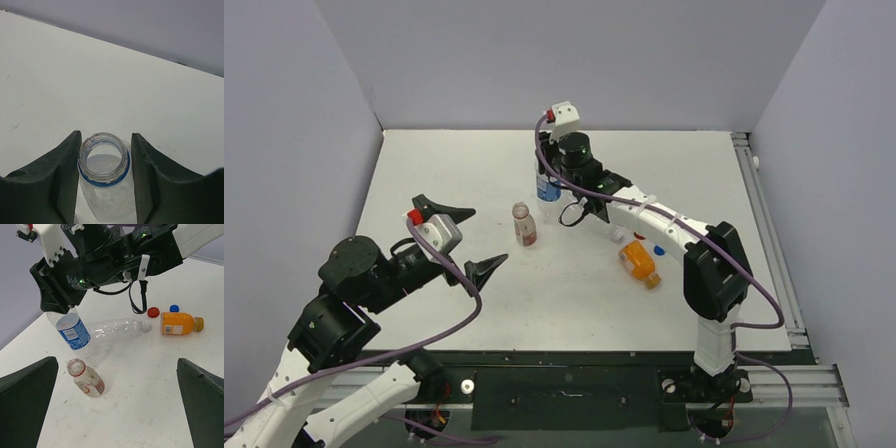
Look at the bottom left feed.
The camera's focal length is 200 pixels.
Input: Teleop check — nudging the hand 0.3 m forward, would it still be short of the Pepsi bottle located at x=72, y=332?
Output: no
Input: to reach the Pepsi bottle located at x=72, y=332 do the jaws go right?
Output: no
